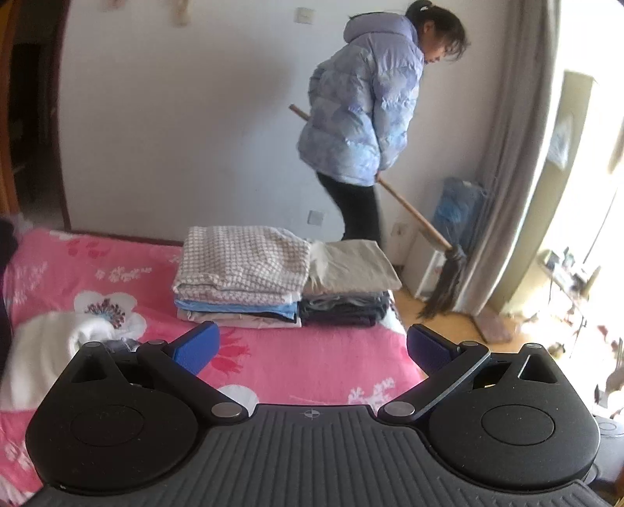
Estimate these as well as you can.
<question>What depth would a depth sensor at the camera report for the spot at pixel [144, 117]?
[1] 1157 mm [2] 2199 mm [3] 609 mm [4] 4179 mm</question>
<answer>[1]</answer>
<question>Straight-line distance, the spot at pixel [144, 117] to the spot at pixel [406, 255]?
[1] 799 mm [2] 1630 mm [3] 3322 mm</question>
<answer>[2]</answer>
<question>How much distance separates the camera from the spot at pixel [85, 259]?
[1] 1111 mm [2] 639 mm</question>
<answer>[2]</answer>
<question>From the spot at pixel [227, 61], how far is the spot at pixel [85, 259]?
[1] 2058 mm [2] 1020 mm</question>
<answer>[2]</answer>
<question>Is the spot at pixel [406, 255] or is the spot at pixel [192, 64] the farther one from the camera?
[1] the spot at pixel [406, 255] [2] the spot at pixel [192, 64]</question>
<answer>[1]</answer>
